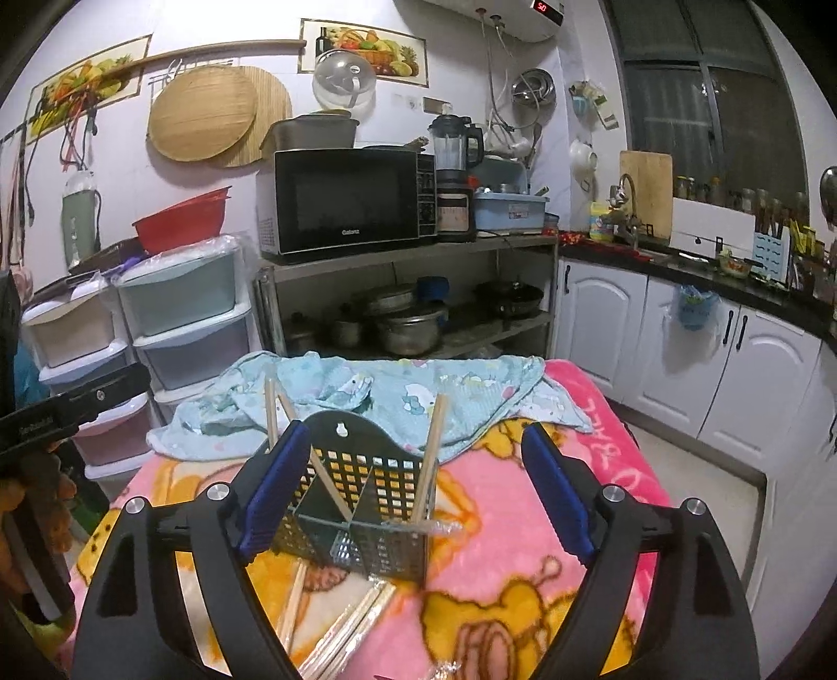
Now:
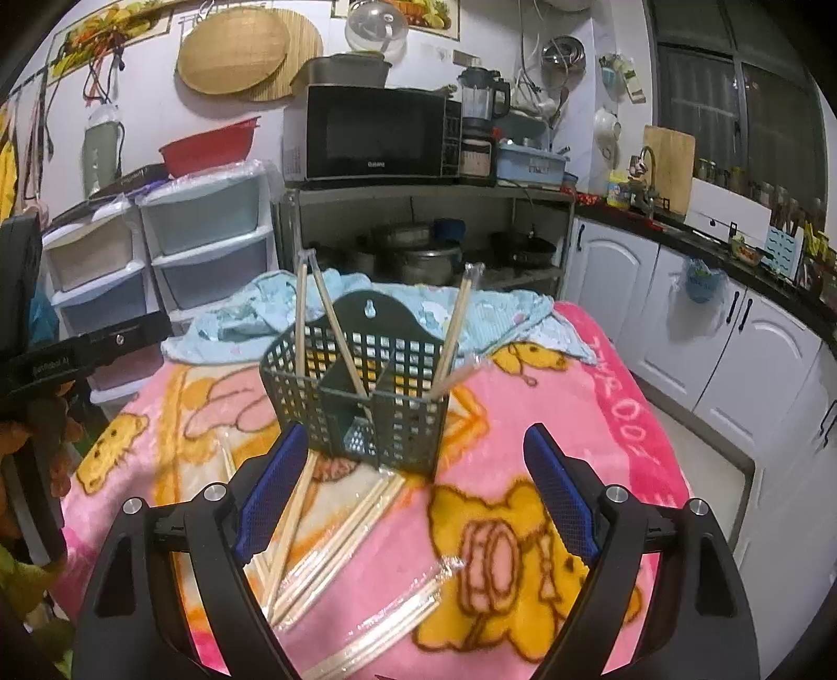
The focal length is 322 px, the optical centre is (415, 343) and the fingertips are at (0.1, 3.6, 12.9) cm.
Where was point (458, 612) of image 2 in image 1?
out of view
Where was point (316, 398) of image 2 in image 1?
[296, 522]
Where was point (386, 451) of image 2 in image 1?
[374, 564]
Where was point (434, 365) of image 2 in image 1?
[415, 481]
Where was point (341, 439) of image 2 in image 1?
[328, 552]
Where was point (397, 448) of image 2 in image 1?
[383, 562]
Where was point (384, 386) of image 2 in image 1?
[364, 508]
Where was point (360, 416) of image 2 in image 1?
[343, 534]
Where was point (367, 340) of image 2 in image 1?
[343, 458]
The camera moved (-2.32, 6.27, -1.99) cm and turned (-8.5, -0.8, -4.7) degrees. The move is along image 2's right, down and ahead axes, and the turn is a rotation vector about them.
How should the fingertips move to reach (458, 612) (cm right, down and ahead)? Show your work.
Match in image 1: out of view, so can't triangulate
Depth by eye ~ 18.7 cm
Right of the camera ~ 3.4 cm
Down from the camera ~ 21.4 cm
From the fingertips = (right, down, depth) - fingertips = (3.4, 21.4, 18.7) - (0.1, 3.6, 12.9) = (3.3, 17.8, 5.8) cm
Between the fingers? no
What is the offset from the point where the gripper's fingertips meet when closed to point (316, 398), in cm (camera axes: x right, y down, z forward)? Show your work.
Match in image 1: (296, 522)
Lens distortion: too large to triangulate
Depth by eye ~ 27.9 cm
Right of the camera ~ -8.9 cm
Down from the camera ~ 4.9 cm
From the fingertips = (right, down, depth) - fingertips = (-8.9, 4.9, 27.9) - (0.1, 3.6, 12.9) = (-9.0, 1.3, 15.0) cm
Between the fingers? no
